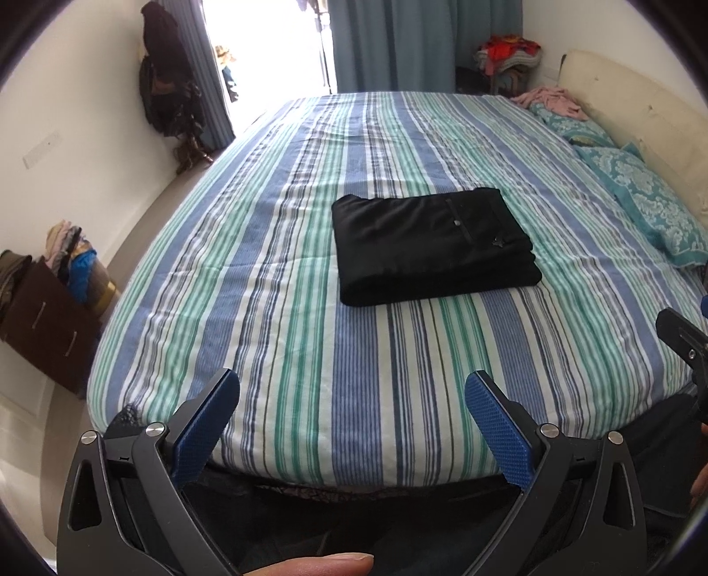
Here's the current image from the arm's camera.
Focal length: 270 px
Which has more distance from the camera: the point at (504, 439) or the black pants at (432, 246)? Reply in plain English.

Of the black pants at (432, 246) and the point at (504, 439), the one farther from the camera is the black pants at (432, 246).

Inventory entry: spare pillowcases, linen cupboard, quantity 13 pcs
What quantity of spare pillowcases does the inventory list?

The inventory lists 13 pcs of spare pillowcases.

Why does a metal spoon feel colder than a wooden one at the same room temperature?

Metal conducts heat away from your hand faster than wood does.

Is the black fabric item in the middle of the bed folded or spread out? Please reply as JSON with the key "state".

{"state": "folded"}

The point at (173, 496) vs the point at (238, 302), which is nearer the lens? Reply in plain English.

Measured from the camera, the closer of the point at (173, 496) and the point at (238, 302) is the point at (173, 496).

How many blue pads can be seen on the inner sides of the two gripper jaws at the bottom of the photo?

There are two blue pads, one on each jaw.

Can you tell how much farther the camera is from the point at (382, 189) than from the point at (379, 258)? Reply in plain English.

Compared with the point at (379, 258), the point at (382, 189) is farther from the lens by 0.20m.

If I'm looking through this camera, how far away is the striped bed at (310, 355)? Reply in plain English.

The distance between the lens and the striped bed at (310, 355) is 0.33m.

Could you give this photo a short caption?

Dark clothing on a striped bed

